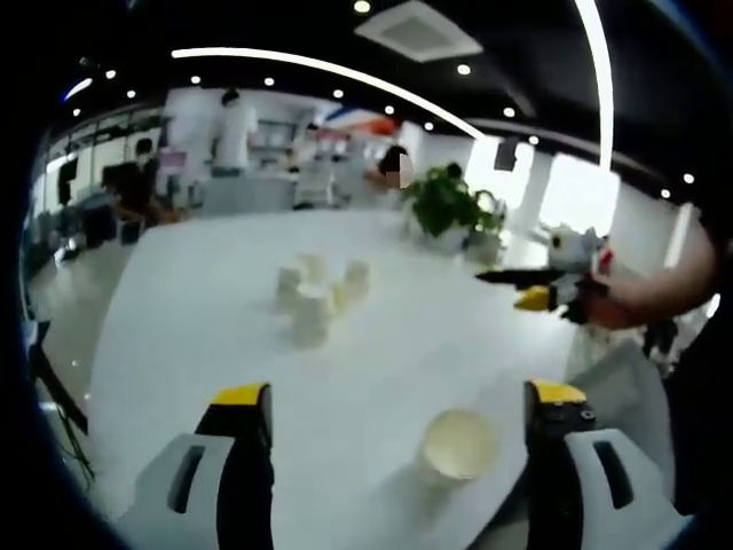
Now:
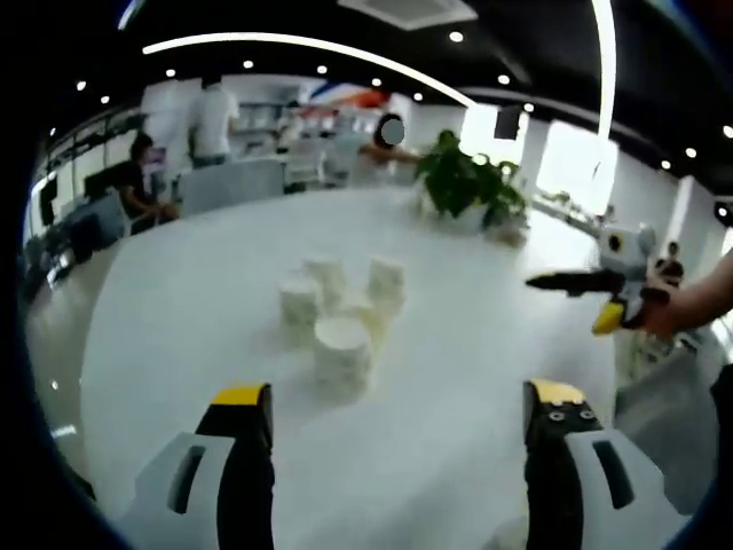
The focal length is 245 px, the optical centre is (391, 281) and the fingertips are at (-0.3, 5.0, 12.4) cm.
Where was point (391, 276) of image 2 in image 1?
[361, 269]
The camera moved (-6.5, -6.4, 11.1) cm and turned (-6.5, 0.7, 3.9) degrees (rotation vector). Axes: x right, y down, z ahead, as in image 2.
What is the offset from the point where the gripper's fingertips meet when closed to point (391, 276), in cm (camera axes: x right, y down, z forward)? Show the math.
Match in image 1: (361, 269)
Lens distortion: small
Without the rotation = (361, 269) rotated by (6.5, -0.7, -3.9) degrees = (356, 243)
Shift in x = 356 - 391 = -35 px
Pixels from centre = 356 - 391 = -35 px
Depth = (focal length * move right - pixels from centre * move ahead) / shift = (245 * (-6.5) - (-35) * 11.1) / (-35) = (-1592.5 - (-388.5)) / (-35) = -1204 / (-35) = 34.4 cm
Right of the camera = (x - centre x) * depth / focal length = (391 - 391) * 34.4 / 245 = 0.0 cm
Down from the camera = (y - centre y) * depth / focal length = (276 - 281) * 34.4 / 245 = -0.7 cm
Offset = (right, down, depth) - fingertips = (0.0, -0.7, 34.4) - (-0.3, 5.0, 12.4) = (0.3, -5.7, 22.0) cm
Between the fingers? no
